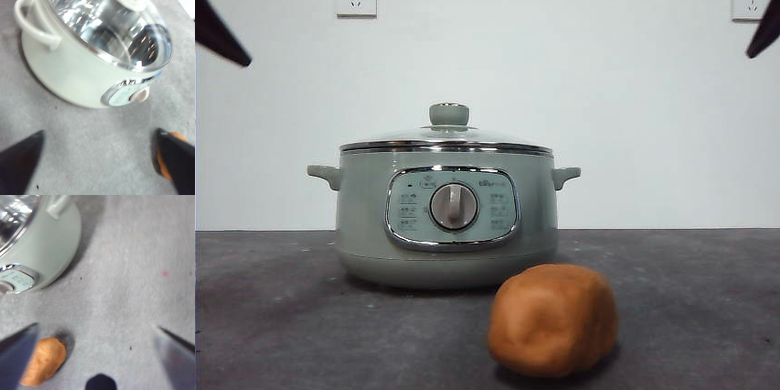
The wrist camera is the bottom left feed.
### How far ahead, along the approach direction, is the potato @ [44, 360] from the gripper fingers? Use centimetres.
Approx. 11.9cm.

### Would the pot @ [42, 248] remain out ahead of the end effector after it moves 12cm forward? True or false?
True.

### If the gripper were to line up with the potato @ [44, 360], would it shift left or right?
Left.

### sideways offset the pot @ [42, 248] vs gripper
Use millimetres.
93mm left.

